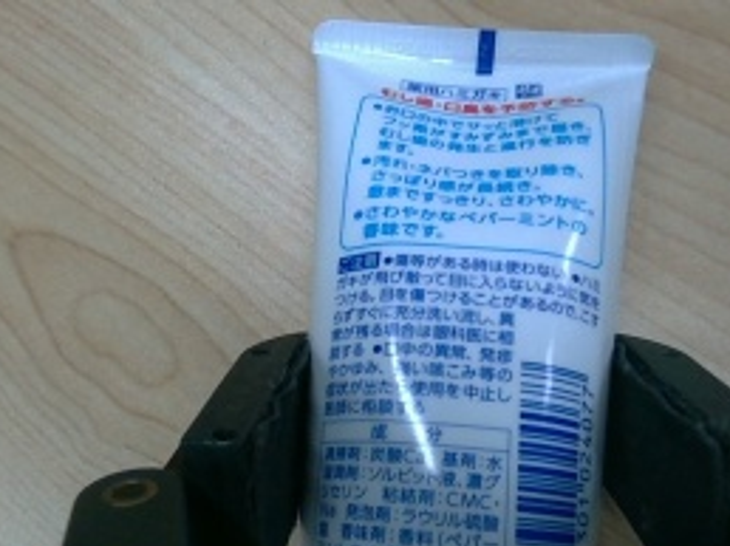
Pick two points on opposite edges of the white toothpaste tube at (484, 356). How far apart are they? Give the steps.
Real size ≈ 4.1 cm
Edges: (311, 349), (608, 361)
Apparent size = sqrt((608 - 311)^2 + (361 - 349)^2) = 297 px
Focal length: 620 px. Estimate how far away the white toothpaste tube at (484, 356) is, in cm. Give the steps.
Distance = focal length * real size / apparent size = 620 * 4.1 / 297 = 8.6 cm
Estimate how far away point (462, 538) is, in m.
0.074
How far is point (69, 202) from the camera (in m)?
0.123
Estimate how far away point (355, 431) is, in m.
0.080
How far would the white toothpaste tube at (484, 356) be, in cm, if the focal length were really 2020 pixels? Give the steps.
Distance = focal length * real size / apparent size = 2020 * 4.1 / 297 = 27.9 cm
